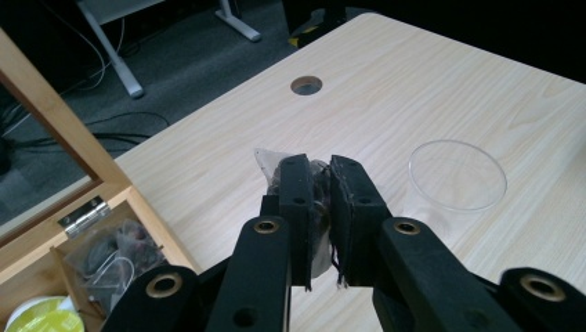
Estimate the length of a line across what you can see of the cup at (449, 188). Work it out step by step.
Real span: about 7.1 cm
Endpoints: (414, 152), (478, 217)
Apparent span = sqrt((478 - 414)^2 + (217 - 152)^2) = 91 px
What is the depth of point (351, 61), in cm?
50.0
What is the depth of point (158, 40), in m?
1.970
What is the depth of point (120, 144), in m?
1.391
